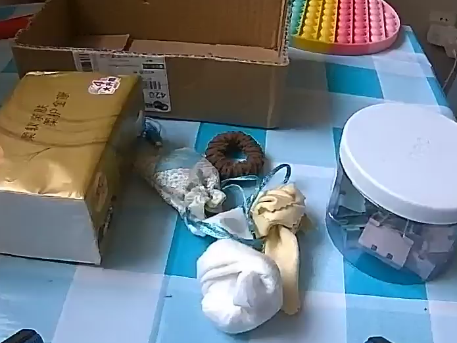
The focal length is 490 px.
Before I pick it up, is the brown scrunchie wider than 0.1 m? -> No.
Which is the closer of the two, the brown scrunchie or the lacy pouch? -> The lacy pouch.
distance the white rolled sock at (x=239, y=288) and the yellow knotted cloth at (x=279, y=219) -> 0.060 m.
How far is it from the white lid at (x=411, y=195) over to the rainbow pop-it mat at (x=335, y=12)? -> 0.380 m.
Depth comparison between the white lid and the rainbow pop-it mat: which is farther? -> The rainbow pop-it mat.
Compare the depth of the yellow knotted cloth and the white rolled sock. Which is farther? -> The yellow knotted cloth.
